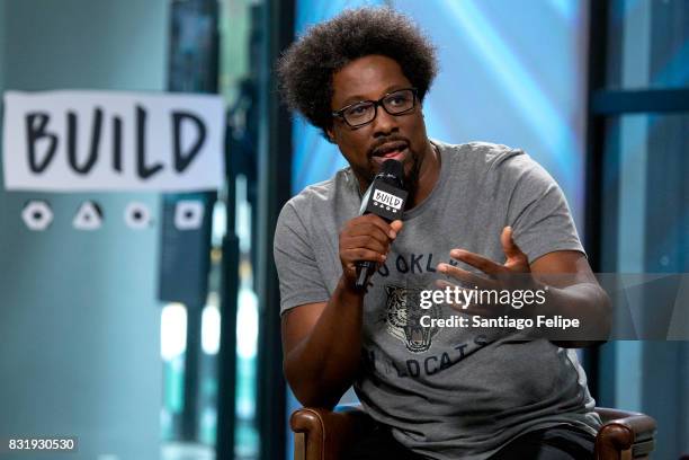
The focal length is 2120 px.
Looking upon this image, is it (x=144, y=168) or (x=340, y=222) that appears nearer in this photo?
(x=340, y=222)

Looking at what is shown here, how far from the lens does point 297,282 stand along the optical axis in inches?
167

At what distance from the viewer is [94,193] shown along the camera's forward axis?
695 centimetres

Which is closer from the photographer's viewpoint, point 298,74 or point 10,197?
point 298,74

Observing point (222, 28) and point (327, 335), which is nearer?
point (327, 335)

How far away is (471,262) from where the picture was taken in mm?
3070

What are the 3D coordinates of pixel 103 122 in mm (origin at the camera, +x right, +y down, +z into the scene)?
(-788, -351, 6902)

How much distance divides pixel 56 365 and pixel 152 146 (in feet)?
2.59

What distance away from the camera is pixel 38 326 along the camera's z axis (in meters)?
6.95

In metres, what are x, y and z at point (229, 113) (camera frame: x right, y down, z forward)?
(-0.39, -0.39, 7.13)

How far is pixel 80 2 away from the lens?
275 inches

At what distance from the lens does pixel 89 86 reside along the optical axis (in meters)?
6.92

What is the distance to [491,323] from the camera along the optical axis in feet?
10.6

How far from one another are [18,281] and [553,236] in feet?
11.3

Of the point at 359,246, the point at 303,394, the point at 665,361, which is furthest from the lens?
the point at 665,361

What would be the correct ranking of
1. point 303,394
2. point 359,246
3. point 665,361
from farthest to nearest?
1. point 665,361
2. point 303,394
3. point 359,246

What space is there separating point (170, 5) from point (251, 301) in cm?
103

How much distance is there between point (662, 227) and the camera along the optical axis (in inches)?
279

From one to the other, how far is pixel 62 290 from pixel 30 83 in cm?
69

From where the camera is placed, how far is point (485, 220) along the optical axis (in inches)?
156

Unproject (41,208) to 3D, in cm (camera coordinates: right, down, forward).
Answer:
(-99, -7, 689)

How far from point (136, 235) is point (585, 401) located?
3201mm

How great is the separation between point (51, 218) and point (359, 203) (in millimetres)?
2827
